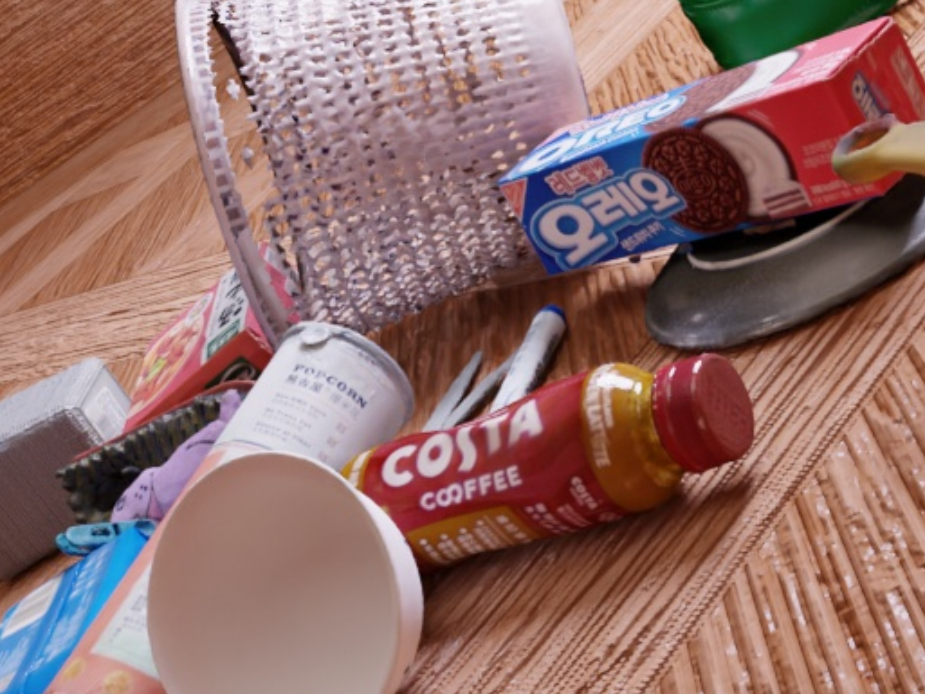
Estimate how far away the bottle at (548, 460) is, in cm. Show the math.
Edge pixels: (391, 521), (747, 395)
Physical size: about 14.6 cm
Size in pixels = sqrt((747 - 391)^2 + (521 - 395)^2) = 378 px
Focal length: about 1650 px
Distance from the camera = focal length * physical size / size in pixels = 1650 * 14.6 / 378 = 63.7 cm
